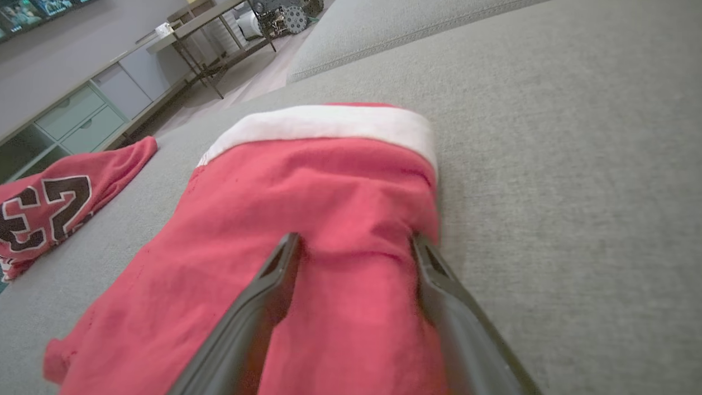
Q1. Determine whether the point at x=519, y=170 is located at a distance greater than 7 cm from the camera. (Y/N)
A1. Y.

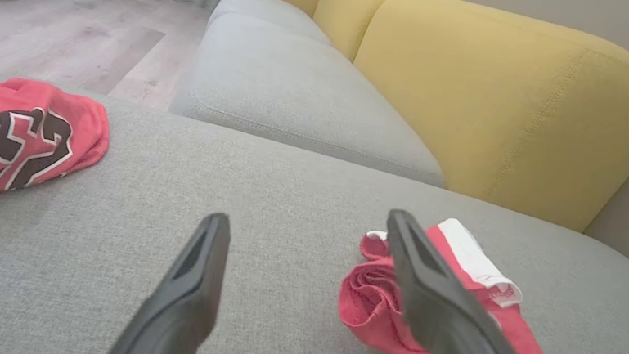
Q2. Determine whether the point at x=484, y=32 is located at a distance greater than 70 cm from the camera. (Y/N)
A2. Y.

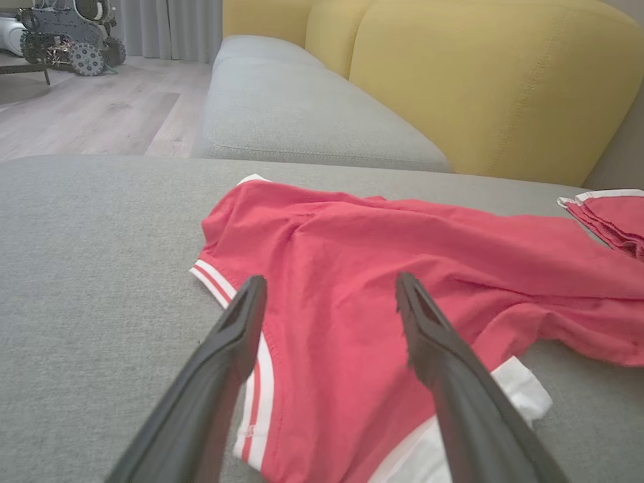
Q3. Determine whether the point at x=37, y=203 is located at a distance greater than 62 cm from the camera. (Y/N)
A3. N.

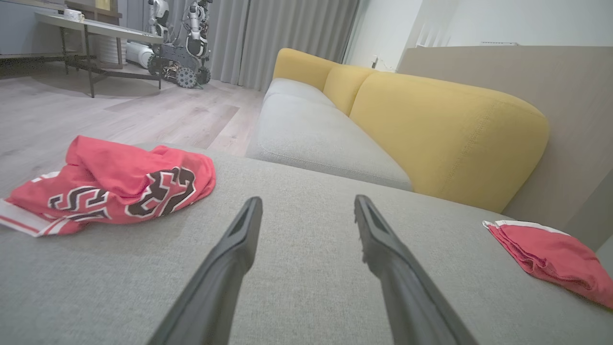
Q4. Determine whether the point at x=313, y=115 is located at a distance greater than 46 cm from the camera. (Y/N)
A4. Y.

